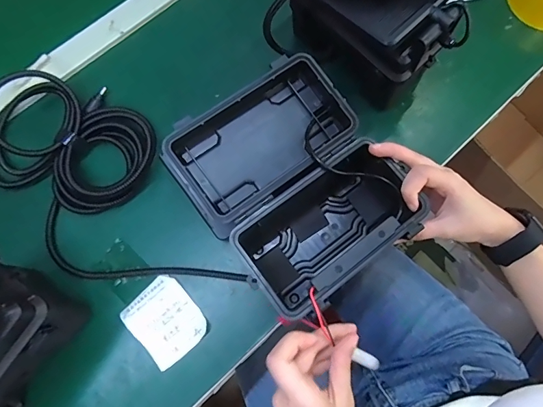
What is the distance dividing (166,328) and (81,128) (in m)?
0.24

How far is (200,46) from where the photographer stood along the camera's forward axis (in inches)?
20.30

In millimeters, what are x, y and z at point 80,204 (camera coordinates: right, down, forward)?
(-212, 0, 459)

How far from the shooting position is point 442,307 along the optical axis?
0.57 meters

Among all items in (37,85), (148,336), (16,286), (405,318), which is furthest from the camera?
(405,318)

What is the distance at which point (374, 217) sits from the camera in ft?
1.44

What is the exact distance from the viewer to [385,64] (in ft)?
1.27

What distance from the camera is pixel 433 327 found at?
553mm

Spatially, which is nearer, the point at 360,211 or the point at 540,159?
the point at 360,211

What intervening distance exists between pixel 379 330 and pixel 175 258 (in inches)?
12.45

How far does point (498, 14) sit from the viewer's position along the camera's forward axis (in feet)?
1.63

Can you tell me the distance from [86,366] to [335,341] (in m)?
0.26

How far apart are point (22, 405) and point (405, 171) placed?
43.9 centimetres

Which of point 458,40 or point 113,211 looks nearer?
point 458,40

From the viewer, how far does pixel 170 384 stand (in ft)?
1.39

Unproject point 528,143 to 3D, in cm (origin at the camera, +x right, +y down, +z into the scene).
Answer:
(79.9, -18.4, 115.8)

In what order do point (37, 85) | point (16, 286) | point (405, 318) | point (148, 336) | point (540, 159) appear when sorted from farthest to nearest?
point (540, 159), point (405, 318), point (37, 85), point (148, 336), point (16, 286)

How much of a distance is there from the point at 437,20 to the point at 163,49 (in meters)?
0.34

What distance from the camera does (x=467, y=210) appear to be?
378 mm

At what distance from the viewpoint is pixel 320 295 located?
13.80 inches

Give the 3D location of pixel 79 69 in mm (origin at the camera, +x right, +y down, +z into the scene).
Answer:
(-235, -166, 498)

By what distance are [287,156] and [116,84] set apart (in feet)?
0.81

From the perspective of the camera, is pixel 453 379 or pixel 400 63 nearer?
pixel 400 63
